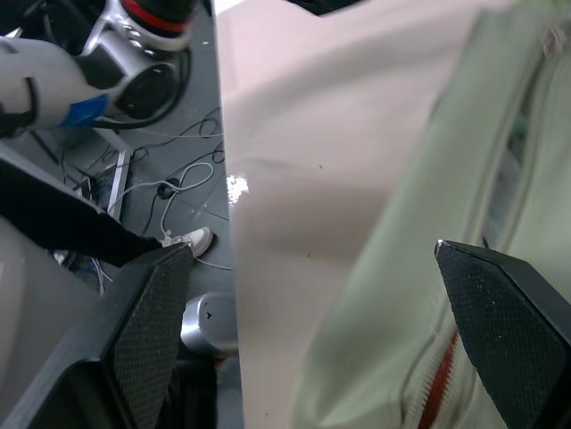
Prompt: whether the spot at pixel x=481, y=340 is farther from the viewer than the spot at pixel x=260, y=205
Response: Nope

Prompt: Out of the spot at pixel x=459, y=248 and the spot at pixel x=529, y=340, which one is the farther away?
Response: The spot at pixel x=459, y=248

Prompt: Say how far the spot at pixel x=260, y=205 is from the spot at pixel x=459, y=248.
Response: 0.276 m

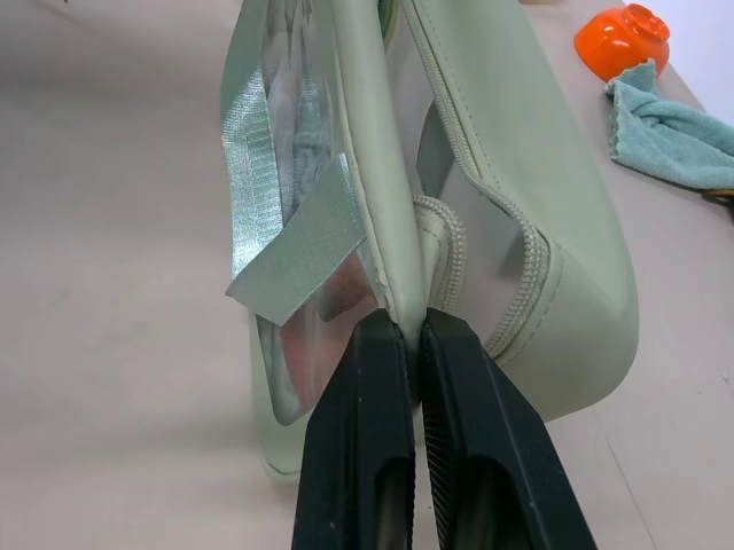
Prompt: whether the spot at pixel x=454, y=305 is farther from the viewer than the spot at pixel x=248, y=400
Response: Nope

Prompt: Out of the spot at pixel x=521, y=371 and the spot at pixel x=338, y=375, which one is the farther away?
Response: The spot at pixel x=521, y=371

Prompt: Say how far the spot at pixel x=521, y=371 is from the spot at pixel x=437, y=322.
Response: 0.038 m

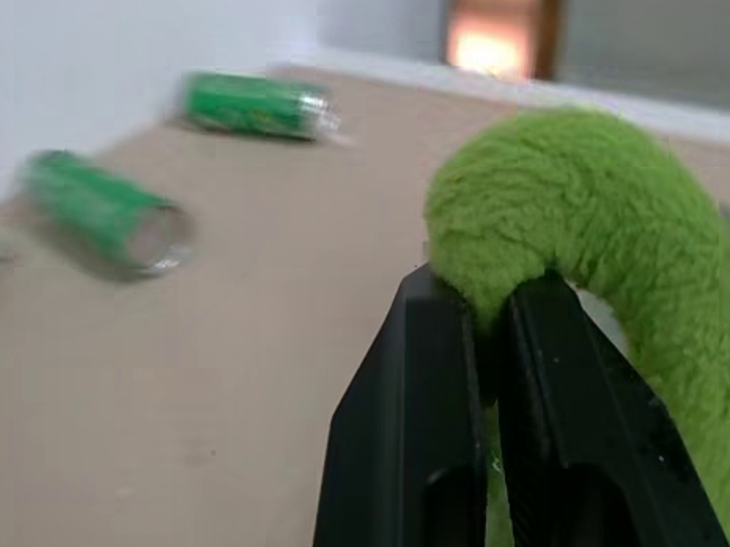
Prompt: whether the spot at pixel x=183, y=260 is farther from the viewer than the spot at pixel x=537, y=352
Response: Yep

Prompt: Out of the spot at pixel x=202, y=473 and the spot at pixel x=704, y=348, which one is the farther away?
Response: The spot at pixel x=202, y=473

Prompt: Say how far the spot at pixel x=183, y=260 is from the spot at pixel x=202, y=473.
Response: 0.186 m

